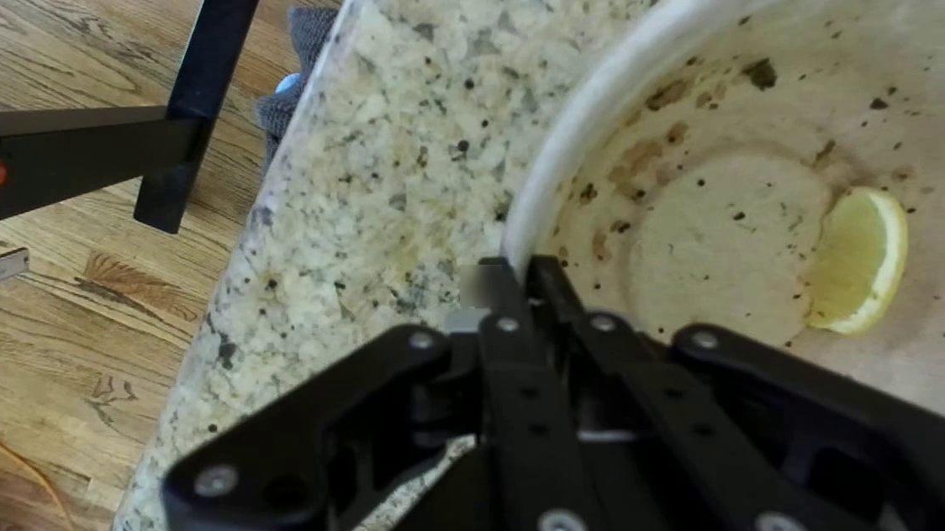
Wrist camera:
max dimension of the lemon wedge	5.0cm
